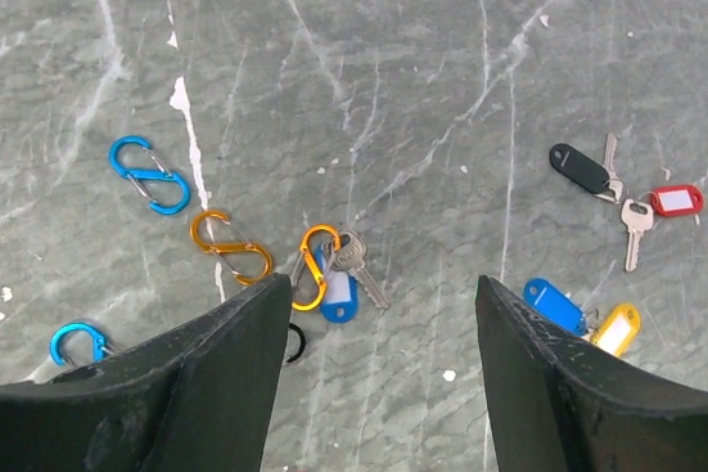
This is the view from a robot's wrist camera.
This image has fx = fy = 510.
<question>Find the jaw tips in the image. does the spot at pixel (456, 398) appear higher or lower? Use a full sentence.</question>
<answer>In the image, the spot at pixel (456, 398) appears lower than the jaw tips.</answer>
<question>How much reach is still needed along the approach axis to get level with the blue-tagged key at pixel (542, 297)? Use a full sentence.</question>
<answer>The approach depth from the fingertips to the blue-tagged key at pixel (542, 297) is about 9.3 cm.</answer>
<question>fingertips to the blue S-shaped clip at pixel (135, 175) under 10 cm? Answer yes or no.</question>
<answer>no</answer>
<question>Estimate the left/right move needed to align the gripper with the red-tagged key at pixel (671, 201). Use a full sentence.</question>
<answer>The left/right displacement of the red-tagged key at pixel (671, 201) relative to the tool tip is 19.3 cm to the right.</answer>
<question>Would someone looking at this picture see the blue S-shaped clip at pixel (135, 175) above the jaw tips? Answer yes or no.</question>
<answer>Yes.</answer>
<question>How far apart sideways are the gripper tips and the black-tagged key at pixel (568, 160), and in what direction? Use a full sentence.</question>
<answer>The lateral shift required before the jaws line up with the black-tagged key at pixel (568, 160) is 11.2 cm to the right.</answer>
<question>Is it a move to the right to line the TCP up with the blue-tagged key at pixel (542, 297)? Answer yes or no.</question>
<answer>yes</answer>
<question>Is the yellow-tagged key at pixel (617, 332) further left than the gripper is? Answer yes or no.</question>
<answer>no</answer>
